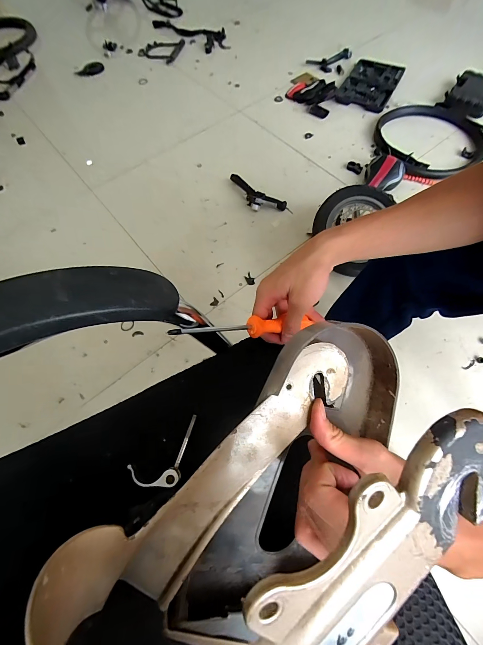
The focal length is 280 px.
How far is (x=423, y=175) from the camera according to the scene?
41.27 inches

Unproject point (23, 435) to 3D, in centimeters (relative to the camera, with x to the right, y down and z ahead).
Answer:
(-60.9, 32.0, 83.6)

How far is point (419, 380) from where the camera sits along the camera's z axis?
74.9cm

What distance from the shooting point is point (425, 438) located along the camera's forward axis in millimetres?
98

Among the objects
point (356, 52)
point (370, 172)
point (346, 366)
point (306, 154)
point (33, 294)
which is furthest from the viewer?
point (356, 52)

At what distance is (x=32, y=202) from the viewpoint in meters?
1.203

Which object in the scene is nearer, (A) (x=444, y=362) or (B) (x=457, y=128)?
(A) (x=444, y=362)

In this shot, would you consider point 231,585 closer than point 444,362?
Yes

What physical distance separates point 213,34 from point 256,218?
1.409 metres

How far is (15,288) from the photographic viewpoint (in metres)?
0.192

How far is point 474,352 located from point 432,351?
114 mm

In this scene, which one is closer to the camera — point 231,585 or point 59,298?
point 59,298

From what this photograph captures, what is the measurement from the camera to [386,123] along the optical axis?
119.9 centimetres

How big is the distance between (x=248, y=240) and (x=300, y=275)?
2.607 ft

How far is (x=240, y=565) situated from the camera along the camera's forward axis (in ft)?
0.744

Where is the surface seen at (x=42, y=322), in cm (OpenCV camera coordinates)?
(-12.3, 0.0, 18.5)

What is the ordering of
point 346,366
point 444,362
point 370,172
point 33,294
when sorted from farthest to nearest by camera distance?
point 370,172 > point 444,362 > point 346,366 > point 33,294

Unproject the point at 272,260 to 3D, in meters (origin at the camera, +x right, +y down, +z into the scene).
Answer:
(0.119, -0.221, 0.993)

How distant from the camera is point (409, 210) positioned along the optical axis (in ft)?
0.942

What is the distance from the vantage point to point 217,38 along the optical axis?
1657 mm

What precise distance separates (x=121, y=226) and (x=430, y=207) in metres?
1.125

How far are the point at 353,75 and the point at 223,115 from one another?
692 millimetres

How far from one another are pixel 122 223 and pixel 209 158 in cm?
47.4
